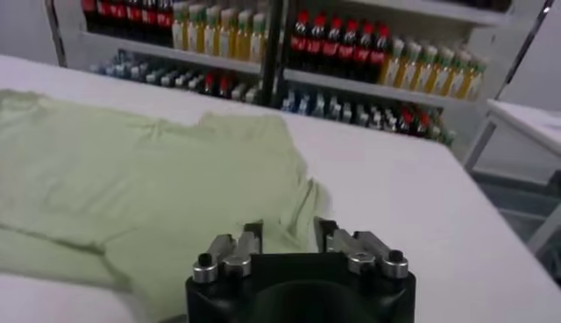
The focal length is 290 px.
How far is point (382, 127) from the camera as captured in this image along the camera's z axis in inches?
55.76

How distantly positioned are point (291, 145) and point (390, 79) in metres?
0.981

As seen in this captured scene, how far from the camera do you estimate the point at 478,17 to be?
1.176m

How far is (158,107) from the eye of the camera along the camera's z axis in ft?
1.965

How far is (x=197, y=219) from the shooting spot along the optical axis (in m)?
0.350

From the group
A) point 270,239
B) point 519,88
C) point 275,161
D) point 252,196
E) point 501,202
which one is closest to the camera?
point 270,239

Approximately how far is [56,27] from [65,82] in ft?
3.151

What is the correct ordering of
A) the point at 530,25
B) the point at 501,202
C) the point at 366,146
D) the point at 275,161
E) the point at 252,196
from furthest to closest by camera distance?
the point at 501,202
the point at 530,25
the point at 366,146
the point at 275,161
the point at 252,196

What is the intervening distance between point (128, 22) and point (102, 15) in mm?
123

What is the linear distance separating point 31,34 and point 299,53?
2091 mm

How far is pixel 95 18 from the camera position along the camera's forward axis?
135.5cm

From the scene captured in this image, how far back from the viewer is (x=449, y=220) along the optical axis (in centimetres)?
42.5

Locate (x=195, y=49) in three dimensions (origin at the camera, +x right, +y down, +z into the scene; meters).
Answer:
(-0.412, -0.540, 1.358)

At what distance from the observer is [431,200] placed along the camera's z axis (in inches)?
18.15

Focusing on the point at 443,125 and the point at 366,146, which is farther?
the point at 443,125

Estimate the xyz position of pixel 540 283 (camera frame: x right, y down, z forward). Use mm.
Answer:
(308, 142, 347)

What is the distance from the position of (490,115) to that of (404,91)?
1.138 feet

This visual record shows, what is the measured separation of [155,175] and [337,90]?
134.1cm

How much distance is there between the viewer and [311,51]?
1310 mm

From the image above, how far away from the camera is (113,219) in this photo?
1.075ft

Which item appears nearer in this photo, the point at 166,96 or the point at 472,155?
the point at 166,96

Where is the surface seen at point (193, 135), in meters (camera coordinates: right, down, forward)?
(-0.161, -0.052, 0.517)

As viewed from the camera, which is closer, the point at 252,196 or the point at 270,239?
the point at 270,239
